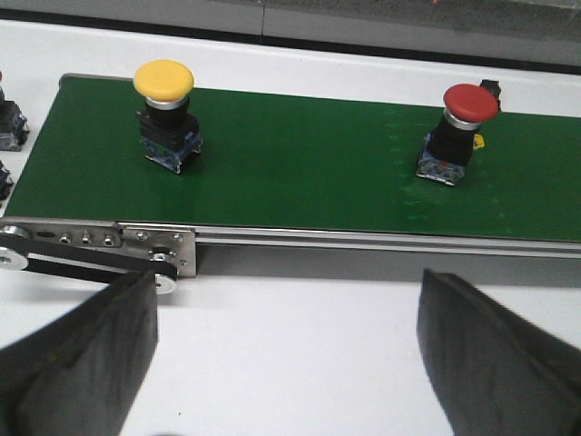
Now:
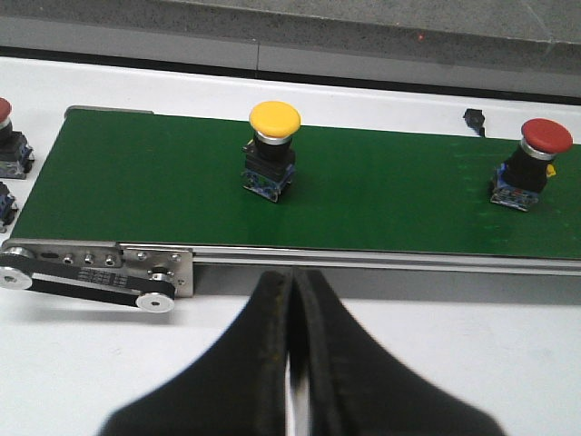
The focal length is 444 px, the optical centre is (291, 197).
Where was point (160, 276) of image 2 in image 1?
[161, 256]
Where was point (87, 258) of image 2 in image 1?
[85, 238]
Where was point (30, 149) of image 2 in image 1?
[24, 119]
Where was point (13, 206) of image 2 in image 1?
[8, 180]
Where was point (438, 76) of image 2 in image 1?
[453, 44]
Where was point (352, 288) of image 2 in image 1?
[360, 268]
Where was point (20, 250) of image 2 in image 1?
[14, 229]
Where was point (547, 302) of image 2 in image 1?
[561, 284]
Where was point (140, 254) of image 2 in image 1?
[140, 234]
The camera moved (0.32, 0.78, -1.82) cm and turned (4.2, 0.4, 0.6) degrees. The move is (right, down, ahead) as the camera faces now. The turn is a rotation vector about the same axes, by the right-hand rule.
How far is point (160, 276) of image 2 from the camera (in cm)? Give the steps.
Match in image 1: (161, 256)
Lens distortion: small
Corrected for the turn = (161, 256) rotated by (-4.2, -0.4, -0.6) degrees = (157, 291)
Parallax in y = 291 - 276 = 15 px
Pixels from centre = 291 - 197 = 94 px
Depth = (focal length · move down - pixels from centre · move ahead) / parallax = (444 · 0.78 - 94 · (-1.82)) / 15 = (346.32 - (-171.08)) / 15 = 517.4 / 15 = 34.5 cm
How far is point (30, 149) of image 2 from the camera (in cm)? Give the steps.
Match in image 1: (24, 119)
Lens distortion: small
Corrected for the turn = (24, 119) rotated by (-4.2, -0.4, -0.6) degrees = (22, 155)
Parallax in x = 22 - 30 = -8 px, too small to triangulate
Estimated depth ≈ 44.5 cm
